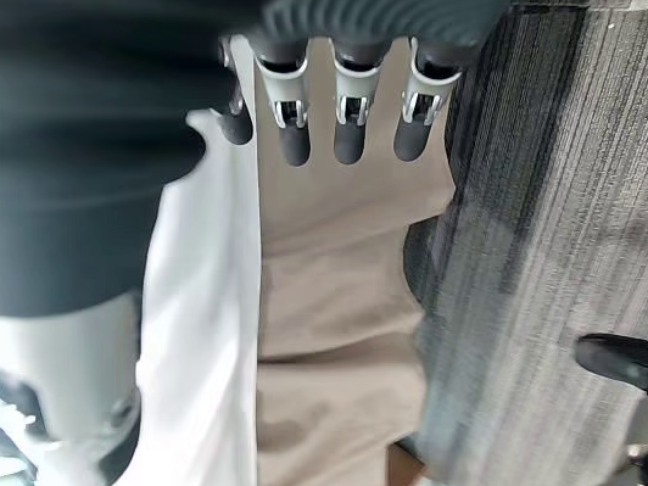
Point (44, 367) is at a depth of 2.5 inches.
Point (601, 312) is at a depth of 22.1 inches.
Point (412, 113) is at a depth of 5.5 inches.
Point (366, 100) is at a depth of 5.6 inches.
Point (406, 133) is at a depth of 6.4 inches.
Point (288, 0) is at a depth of 2.4 inches.
